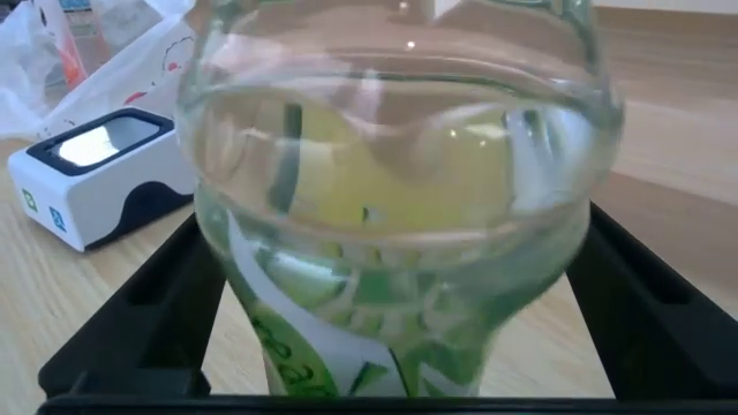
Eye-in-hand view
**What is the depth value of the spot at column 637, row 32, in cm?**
33.0 cm

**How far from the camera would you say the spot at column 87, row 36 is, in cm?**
52.6 cm

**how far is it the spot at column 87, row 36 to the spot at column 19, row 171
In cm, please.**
33.2 cm

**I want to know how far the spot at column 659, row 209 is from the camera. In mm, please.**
333 mm

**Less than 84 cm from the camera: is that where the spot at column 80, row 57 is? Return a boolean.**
True

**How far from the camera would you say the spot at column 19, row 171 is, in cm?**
29.6 cm

